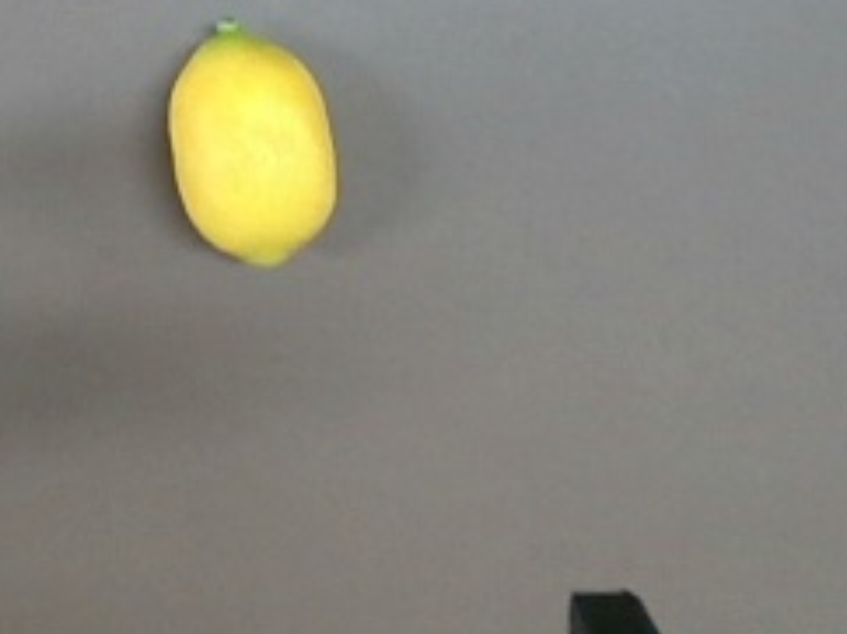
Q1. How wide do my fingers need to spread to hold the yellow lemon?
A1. 5.8 cm.

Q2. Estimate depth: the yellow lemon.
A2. 48.9 cm.

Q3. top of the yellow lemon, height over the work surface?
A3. 5.4 cm.

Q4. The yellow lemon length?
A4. 8.9 cm.

